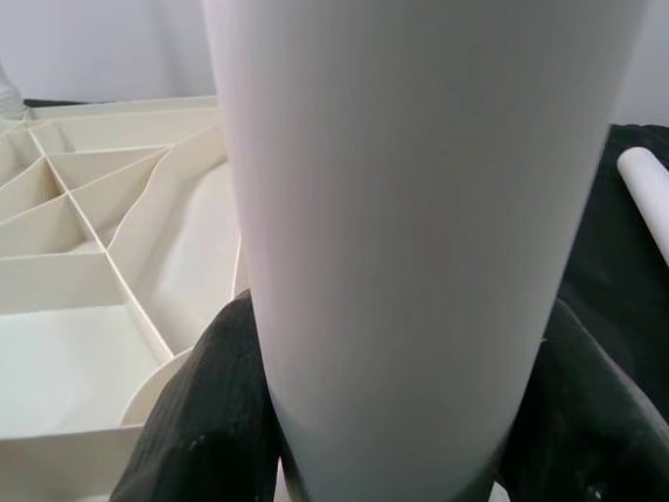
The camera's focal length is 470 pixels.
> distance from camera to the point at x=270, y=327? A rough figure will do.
Approximately 6cm
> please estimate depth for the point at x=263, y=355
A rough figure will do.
Approximately 6cm
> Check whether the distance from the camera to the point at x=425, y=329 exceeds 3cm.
Yes
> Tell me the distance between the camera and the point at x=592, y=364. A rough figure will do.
Approximately 6cm
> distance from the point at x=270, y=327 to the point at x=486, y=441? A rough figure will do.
Approximately 3cm
